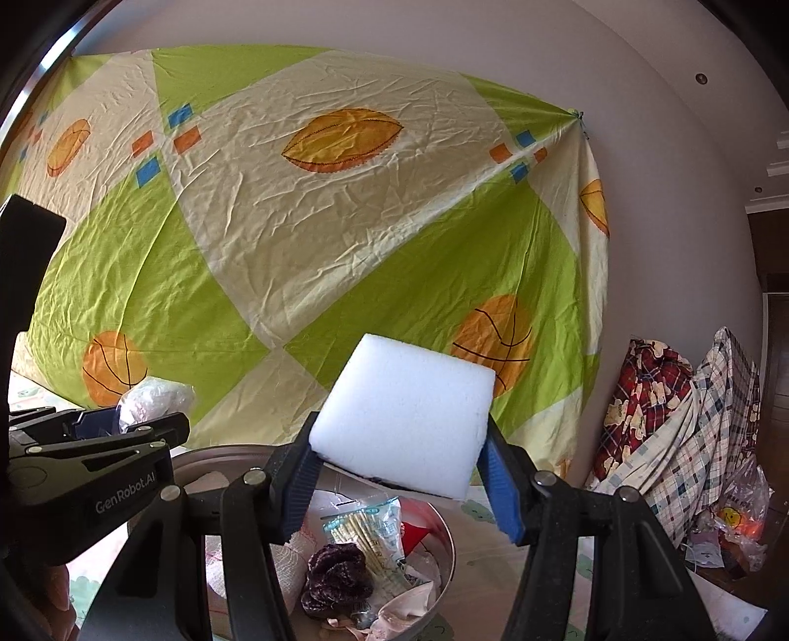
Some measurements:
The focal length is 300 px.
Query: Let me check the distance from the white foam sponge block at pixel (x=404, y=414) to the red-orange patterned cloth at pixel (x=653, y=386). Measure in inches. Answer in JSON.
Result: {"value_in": 26.9}
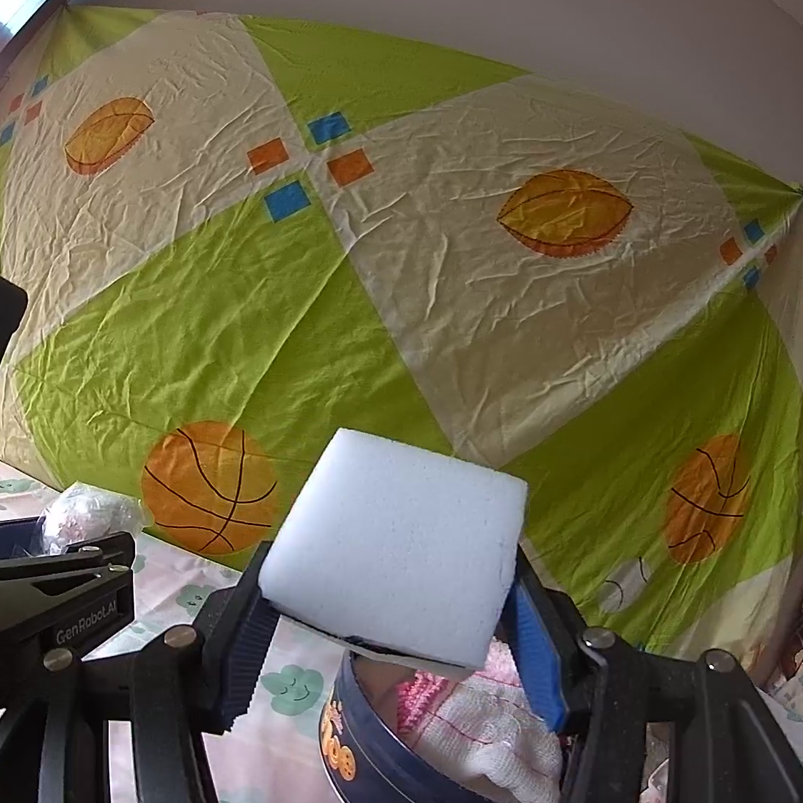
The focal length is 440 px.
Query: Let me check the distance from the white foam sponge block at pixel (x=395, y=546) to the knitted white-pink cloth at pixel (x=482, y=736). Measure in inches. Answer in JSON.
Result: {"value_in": 6.8}
